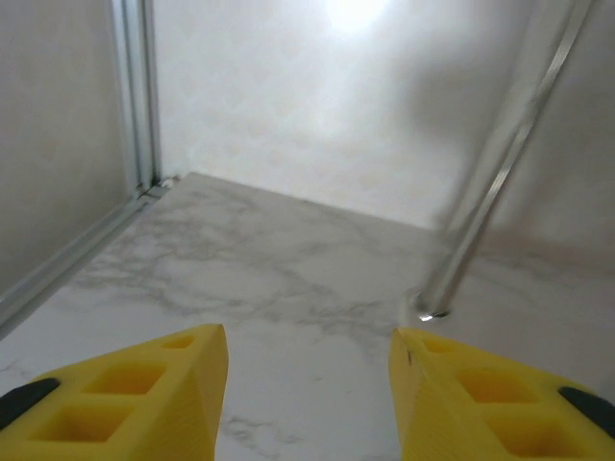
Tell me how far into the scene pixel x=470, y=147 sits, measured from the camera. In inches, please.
17.8
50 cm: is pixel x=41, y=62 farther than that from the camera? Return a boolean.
false
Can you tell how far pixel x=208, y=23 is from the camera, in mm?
437
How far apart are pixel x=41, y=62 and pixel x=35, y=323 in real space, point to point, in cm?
24.3
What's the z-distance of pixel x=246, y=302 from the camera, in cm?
35.8
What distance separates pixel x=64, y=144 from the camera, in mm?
408
